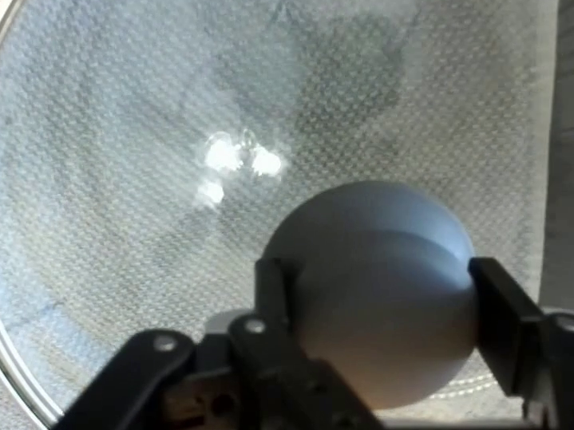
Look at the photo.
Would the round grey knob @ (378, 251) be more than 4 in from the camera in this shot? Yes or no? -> Yes
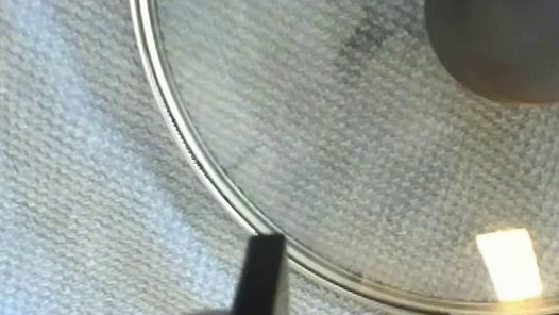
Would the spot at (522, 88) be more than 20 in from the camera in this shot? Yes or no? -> No
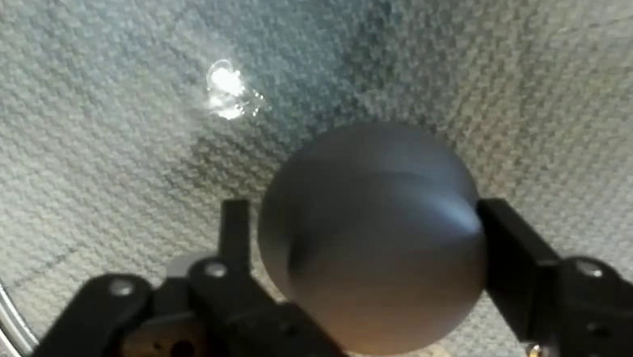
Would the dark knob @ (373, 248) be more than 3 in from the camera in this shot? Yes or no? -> Yes
